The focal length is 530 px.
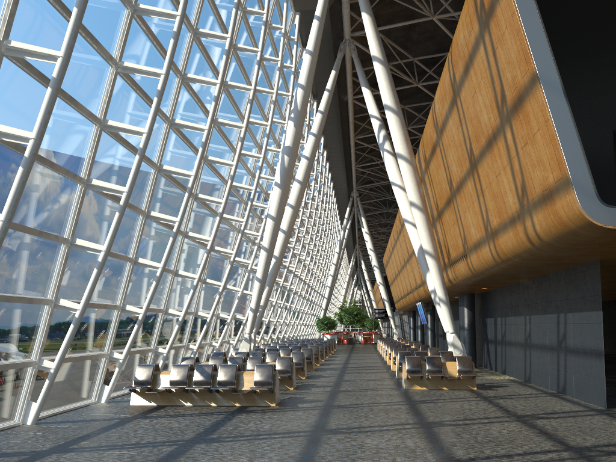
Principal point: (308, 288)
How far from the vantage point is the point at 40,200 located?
858cm

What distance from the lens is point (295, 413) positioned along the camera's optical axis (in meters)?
10.4

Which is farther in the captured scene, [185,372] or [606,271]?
[606,271]

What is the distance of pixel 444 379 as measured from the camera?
563 inches

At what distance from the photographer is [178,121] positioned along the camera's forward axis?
12.4 meters

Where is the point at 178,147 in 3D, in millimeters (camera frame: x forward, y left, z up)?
(13348, 3248, 3546)

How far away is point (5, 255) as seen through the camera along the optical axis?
26.6 feet

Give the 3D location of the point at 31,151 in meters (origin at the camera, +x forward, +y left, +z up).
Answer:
(6.77, 3.53, 1.75)

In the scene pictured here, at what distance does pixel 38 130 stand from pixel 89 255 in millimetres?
3980

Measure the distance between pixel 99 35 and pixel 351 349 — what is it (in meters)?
31.9

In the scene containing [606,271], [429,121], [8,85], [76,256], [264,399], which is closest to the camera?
[8,85]

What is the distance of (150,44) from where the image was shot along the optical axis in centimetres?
1077

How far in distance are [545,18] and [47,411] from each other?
13.1m

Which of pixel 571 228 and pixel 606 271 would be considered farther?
pixel 606 271

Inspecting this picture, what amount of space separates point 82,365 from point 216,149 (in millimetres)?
7863

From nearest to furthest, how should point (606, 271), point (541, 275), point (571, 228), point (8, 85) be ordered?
point (8, 85) → point (571, 228) → point (606, 271) → point (541, 275)

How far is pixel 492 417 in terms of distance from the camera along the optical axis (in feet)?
32.3

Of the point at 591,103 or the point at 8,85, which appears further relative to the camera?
the point at 591,103

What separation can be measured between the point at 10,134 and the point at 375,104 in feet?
59.2

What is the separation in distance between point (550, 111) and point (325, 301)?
1739 inches

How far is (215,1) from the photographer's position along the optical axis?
1343cm

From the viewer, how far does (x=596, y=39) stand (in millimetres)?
12345

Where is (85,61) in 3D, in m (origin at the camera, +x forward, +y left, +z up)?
(8.87, 3.72, 3.81)
